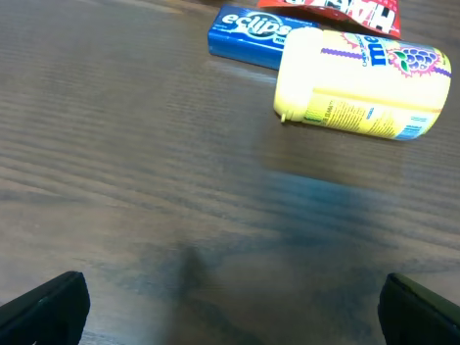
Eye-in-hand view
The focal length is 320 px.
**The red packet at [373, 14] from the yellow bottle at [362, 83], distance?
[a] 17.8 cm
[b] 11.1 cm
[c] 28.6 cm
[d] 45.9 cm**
b

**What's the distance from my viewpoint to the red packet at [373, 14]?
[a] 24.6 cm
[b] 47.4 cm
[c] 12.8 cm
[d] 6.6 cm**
a

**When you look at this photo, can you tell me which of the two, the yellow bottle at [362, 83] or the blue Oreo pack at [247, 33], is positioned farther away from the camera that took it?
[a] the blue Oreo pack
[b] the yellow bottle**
a

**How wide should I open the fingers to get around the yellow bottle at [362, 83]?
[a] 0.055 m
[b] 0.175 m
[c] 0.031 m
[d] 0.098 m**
a

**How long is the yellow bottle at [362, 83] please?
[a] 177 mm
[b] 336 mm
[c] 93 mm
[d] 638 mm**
c

